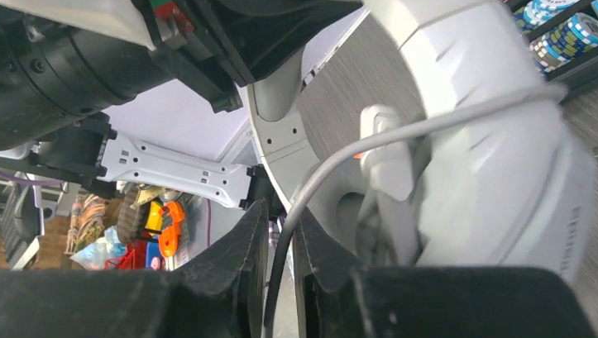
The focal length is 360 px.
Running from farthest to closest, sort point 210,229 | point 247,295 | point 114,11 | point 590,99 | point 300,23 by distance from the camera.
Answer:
1. point 210,229
2. point 590,99
3. point 300,23
4. point 114,11
5. point 247,295

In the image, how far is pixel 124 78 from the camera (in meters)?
0.16

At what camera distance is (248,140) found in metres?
0.85

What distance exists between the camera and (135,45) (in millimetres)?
144

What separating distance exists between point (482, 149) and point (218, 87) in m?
0.12

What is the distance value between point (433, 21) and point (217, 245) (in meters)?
0.09

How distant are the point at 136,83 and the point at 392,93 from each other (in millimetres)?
461

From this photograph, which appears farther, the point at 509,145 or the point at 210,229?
the point at 210,229

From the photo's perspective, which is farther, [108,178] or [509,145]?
[108,178]

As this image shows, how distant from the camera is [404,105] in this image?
1.763 ft

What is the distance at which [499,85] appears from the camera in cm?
10.8

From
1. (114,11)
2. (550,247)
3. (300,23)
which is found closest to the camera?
(114,11)

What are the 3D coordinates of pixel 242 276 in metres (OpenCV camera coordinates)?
(-0.012, 0.023, 0.075)

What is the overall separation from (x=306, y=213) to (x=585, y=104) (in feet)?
1.26

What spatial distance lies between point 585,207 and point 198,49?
152 millimetres

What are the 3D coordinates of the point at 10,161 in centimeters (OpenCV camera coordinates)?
(-30.7, -0.8, 36.6)

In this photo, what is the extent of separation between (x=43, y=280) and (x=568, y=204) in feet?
0.45

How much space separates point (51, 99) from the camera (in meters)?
0.15

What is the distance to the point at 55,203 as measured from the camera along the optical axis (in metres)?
0.80

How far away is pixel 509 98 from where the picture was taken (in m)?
0.11

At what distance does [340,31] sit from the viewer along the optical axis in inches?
28.12

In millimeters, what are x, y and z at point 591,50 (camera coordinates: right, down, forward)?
(267, -108, 333)

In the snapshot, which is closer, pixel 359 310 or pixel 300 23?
pixel 359 310
